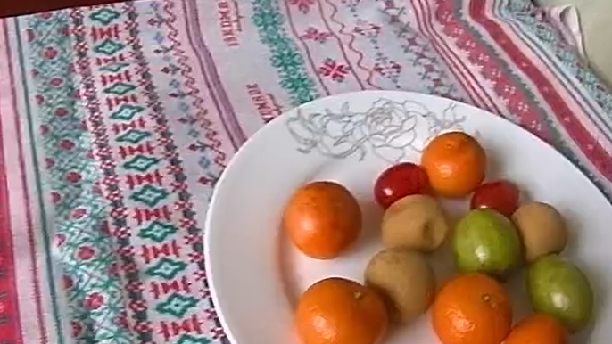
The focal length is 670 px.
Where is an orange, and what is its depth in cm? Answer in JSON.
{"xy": [339, 318], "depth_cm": 22.8}
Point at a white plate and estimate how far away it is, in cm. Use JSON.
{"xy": [339, 137], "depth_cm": 31.5}
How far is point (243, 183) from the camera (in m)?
0.286
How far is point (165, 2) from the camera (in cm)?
35.9
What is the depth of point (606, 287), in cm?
27.1
